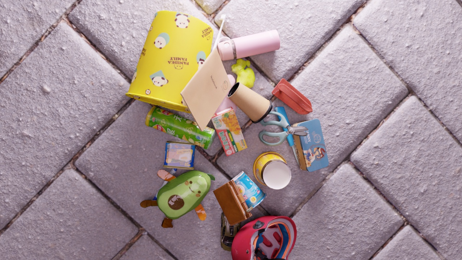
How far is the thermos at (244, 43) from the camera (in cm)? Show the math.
Edge pixels: (218, 52), (280, 39)
True size parallel to the image plane: about 20.5 cm
Size in the image = sqrt((280 - 218)^2 + (52 - 39)^2) = 63 px
Focal length: about 330 px
Depth = focal length * true size / size in the image = 330 * 20.5 / 63 = 107.4 cm
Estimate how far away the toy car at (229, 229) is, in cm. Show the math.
Edge pixels: (223, 213), (223, 249)
True size parallel to the image plane: about 12.3 cm
Size in the image = 249 - 213 = 36 px
Depth = focal length * true size / size in the image = 330 * 12.3 / 36 = 112.8 cm
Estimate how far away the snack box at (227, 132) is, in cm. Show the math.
Edge pixels: (221, 111), (237, 152)
True size parallel to the image plane: about 14.4 cm
Size in the image = sqrt((237 - 221)^2 + (152 - 111)^2) = 44 px
Depth = focal length * true size / size in the image = 330 * 14.4 / 44 = 108.0 cm
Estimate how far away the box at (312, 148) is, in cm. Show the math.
Edge pixels: (305, 121), (315, 170)
True size parallel to the image plane: about 17.0 cm
Size in the image = sqrt((315 - 305)^2 + (170 - 121)^2) = 50 px
Depth = focal length * true size / size in the image = 330 * 17.0 / 50 = 112.2 cm
